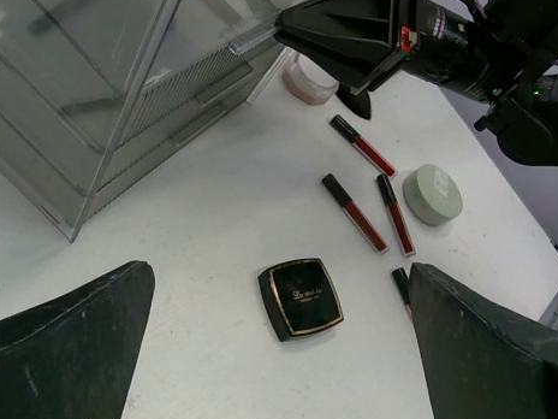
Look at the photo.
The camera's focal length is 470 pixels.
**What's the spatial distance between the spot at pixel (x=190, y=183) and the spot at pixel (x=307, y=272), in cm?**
13.2

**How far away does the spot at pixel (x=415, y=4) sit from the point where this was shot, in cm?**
34.1

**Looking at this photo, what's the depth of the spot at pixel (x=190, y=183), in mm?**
430

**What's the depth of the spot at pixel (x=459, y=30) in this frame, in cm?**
36.6

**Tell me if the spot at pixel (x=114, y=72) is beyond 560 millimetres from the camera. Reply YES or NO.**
NO

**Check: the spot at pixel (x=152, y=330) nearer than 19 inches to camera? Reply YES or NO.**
YES

